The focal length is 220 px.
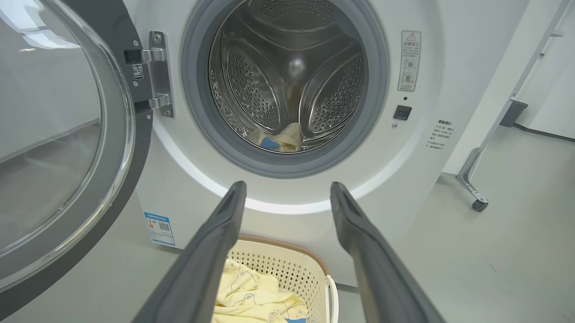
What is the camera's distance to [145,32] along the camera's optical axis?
1.063 feet

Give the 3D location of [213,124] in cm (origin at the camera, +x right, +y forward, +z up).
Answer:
(-13.8, 40.6, 5.9)

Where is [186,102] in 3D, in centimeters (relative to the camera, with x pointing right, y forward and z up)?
(-17.8, 38.4, 9.5)

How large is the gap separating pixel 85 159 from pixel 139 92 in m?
0.115

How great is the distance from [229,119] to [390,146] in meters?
0.320

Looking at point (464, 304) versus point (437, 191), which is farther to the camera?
point (437, 191)

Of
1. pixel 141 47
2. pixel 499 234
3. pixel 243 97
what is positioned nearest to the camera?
pixel 141 47

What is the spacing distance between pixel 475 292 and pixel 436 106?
650 mm

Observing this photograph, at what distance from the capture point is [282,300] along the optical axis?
0.495 metres

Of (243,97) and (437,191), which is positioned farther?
(437,191)

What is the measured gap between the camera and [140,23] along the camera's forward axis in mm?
316

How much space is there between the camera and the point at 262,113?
47.4 centimetres

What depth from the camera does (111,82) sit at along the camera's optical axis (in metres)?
0.228

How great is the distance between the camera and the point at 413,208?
0.420 metres

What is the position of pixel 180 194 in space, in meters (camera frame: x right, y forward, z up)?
(-0.226, 0.458, -0.081)

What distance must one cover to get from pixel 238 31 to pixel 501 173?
1.657 meters

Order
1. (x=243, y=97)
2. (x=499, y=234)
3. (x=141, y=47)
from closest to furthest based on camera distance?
(x=141, y=47)
(x=243, y=97)
(x=499, y=234)

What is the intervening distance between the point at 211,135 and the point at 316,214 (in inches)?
10.15

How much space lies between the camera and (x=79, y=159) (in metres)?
0.270

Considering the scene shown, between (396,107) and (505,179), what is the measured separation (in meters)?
1.404

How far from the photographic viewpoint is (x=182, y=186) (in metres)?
0.448

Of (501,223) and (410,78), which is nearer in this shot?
(410,78)

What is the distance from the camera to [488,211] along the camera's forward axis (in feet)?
3.135
